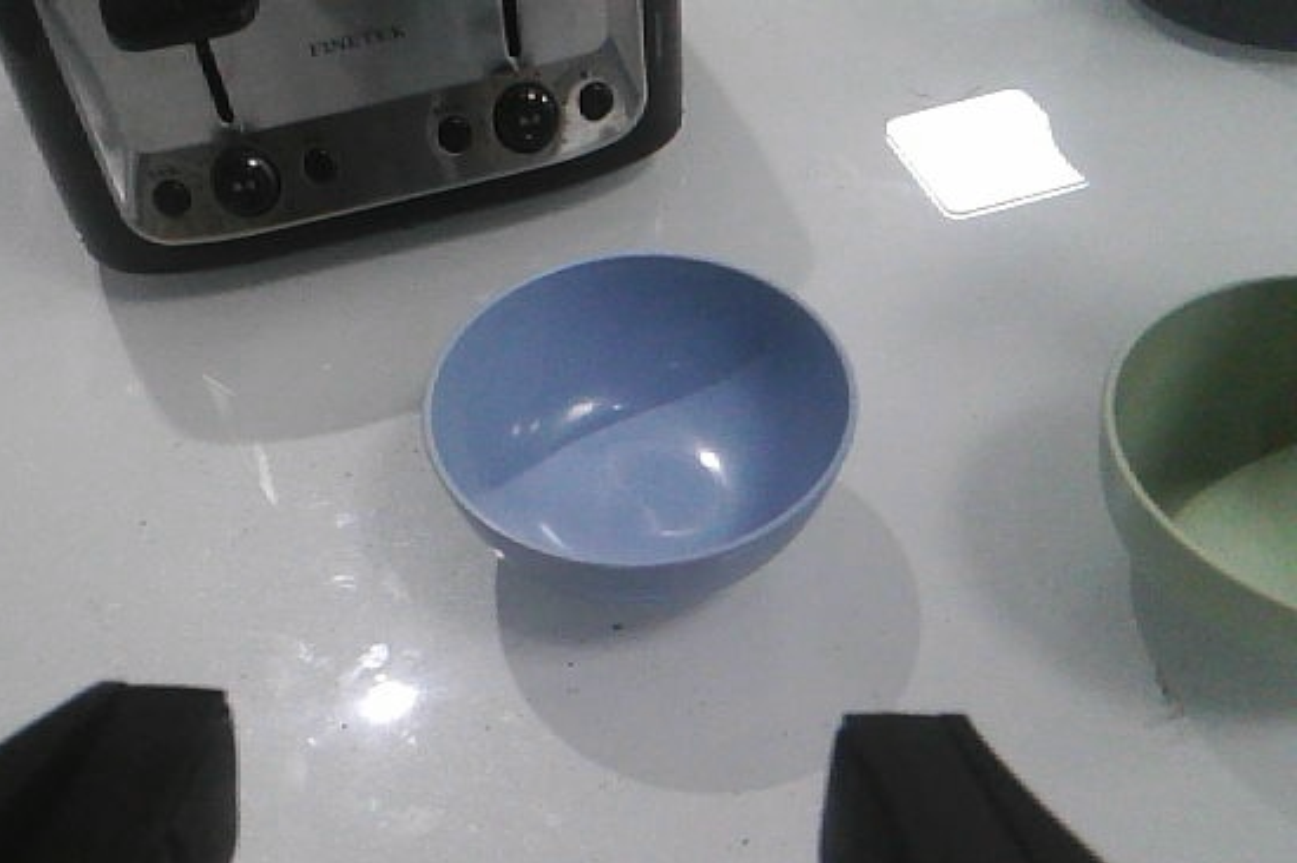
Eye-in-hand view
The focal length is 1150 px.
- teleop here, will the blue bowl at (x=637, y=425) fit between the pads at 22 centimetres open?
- yes
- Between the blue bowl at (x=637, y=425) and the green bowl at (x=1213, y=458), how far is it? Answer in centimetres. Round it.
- 19 centimetres
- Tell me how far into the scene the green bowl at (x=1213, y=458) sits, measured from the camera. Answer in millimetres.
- 378 millimetres
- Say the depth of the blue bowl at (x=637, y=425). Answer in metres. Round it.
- 0.42 metres
